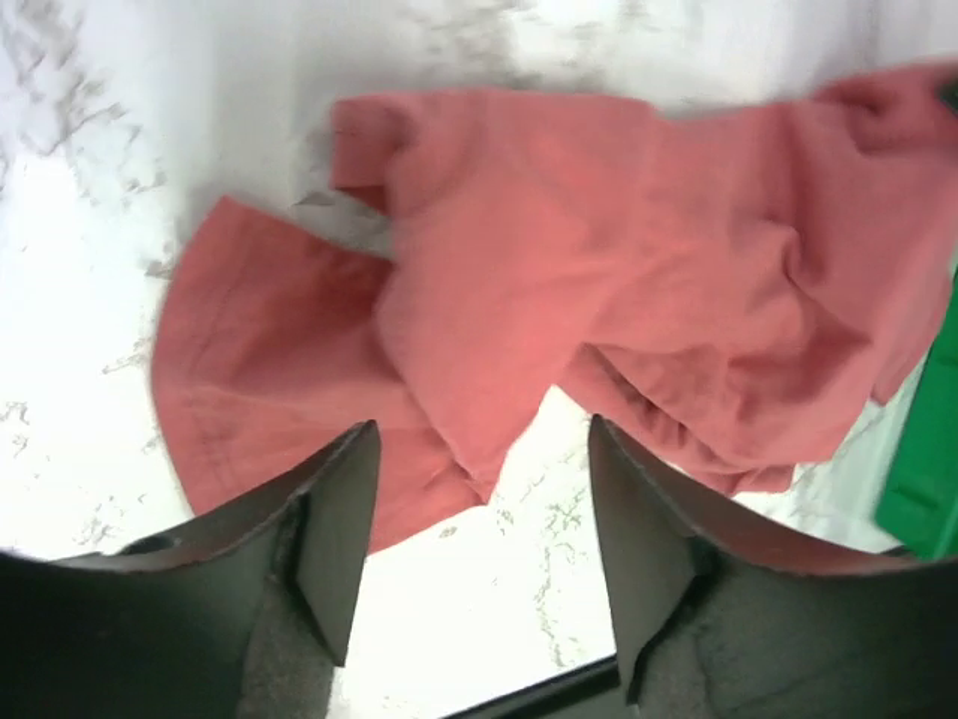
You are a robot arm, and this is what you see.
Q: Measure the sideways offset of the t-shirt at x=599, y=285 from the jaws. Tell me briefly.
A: Approximately 5.0 centimeters right.
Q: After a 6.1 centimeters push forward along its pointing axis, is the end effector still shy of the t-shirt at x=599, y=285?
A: Yes.
